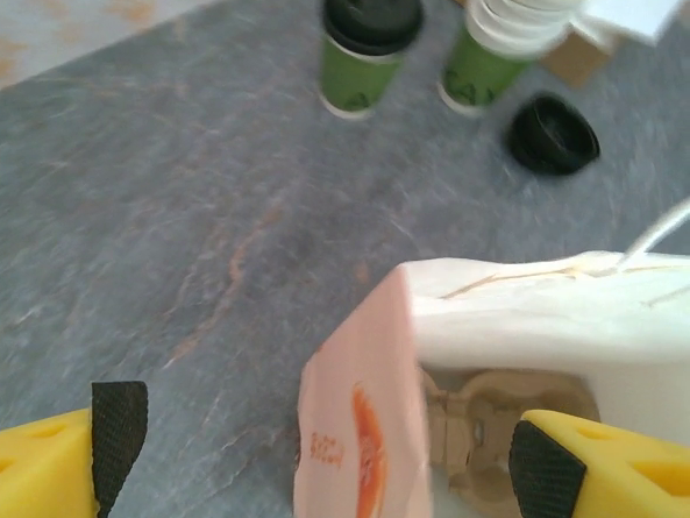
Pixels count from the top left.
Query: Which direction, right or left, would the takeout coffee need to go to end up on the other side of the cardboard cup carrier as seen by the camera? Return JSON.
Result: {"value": "right"}
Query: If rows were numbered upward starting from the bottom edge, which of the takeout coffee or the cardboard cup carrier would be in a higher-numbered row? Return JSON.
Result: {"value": "the takeout coffee"}
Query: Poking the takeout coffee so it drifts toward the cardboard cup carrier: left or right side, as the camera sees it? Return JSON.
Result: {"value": "left"}
